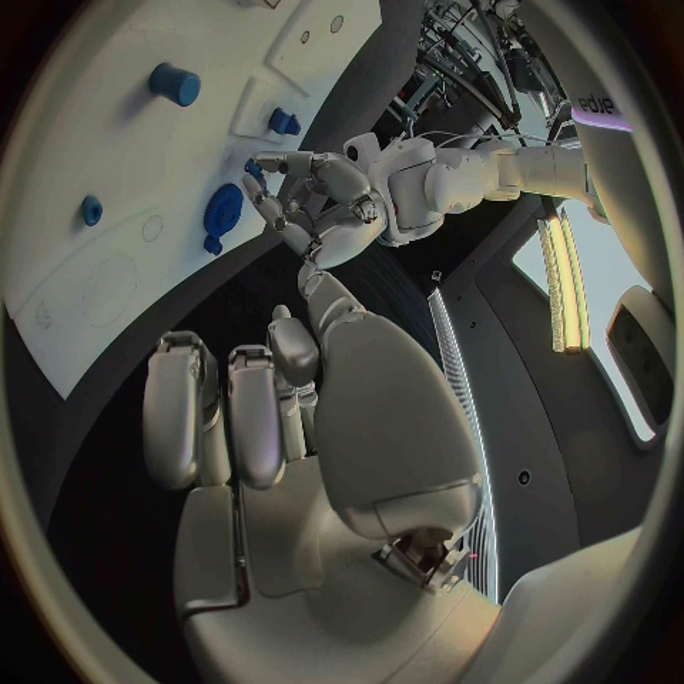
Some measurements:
- How far is it from pixel (187, 237) over to pixel (205, 158) (cm)? Reply in plain English.
- Pixel (187, 237) and pixel (205, 158) are 8 cm apart.
- Camera distance of pixel (230, 183) (cm)? Reply in plain English.
- Measured from the camera, pixel (230, 183) is 19 cm away.
- Compute the depth of pixel (442, 325) in camera coordinates. Answer in cm. Reply in plain English.
- The distance between the lens and pixel (442, 325) is 264 cm.
- Distance from camera: which is greater, pixel (433, 308) or pixel (399, 302)? Reply in plain English.
- From the camera's viewpoint, the farther of pixel (433, 308) and pixel (399, 302) is pixel (433, 308).
- Can you see whether pixel (205, 158) or pixel (492, 392) is farther from the camera? Reply in plain English.
- Between pixel (205, 158) and pixel (492, 392), the object deeper in the scene is pixel (492, 392).
- Estimate how far pixel (433, 308) lies from pixel (230, 183) in the physical scene. Answer in cm. Reply in plain English.
- The direct distance between pixel (230, 183) and pixel (433, 308) works out to 332 cm.
- how far away is pixel (187, 237) from the camera in this shot
Answer in cm. Reply in plain English.
- Seen from the camera, pixel (187, 237) lies at a depth of 17 cm.
